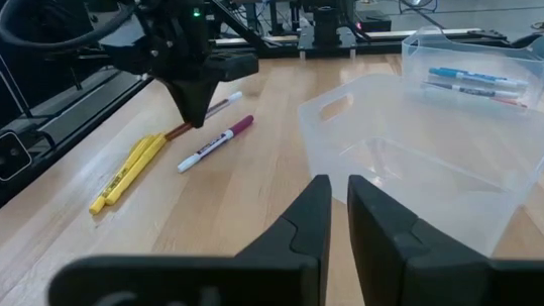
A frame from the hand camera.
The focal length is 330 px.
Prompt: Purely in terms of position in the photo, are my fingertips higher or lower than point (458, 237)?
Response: higher

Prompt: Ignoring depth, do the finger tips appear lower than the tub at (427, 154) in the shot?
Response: yes

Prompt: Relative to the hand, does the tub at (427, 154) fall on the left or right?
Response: right

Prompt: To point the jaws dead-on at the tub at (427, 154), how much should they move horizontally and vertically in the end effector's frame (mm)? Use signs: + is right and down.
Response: (129, 90)

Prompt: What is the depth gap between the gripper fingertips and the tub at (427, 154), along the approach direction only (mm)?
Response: 256

